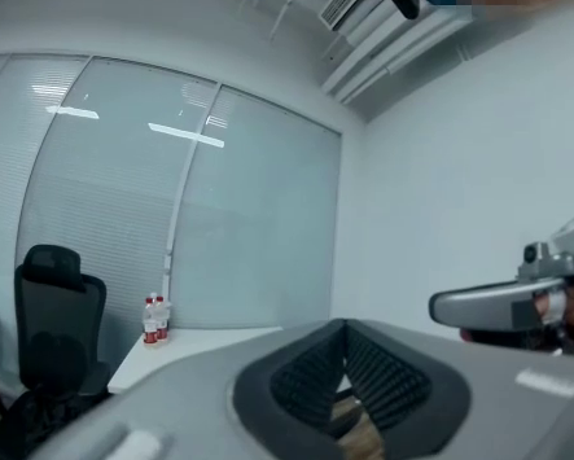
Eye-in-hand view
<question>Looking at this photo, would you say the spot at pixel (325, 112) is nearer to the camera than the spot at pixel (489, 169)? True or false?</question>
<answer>False</answer>
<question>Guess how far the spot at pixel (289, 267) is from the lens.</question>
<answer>About 126.2 cm</answer>
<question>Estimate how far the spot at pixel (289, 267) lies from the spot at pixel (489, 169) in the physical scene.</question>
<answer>About 129.5 cm</answer>
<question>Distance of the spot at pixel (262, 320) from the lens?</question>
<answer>About 116.7 cm</answer>
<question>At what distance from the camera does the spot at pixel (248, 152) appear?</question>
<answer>About 123.4 cm</answer>
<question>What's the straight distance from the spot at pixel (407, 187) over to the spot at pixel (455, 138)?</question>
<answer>About 44.2 cm</answer>
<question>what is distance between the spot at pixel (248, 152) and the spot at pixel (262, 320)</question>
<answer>About 106.0 cm</answer>
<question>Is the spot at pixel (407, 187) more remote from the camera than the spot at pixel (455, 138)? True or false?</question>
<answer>True</answer>
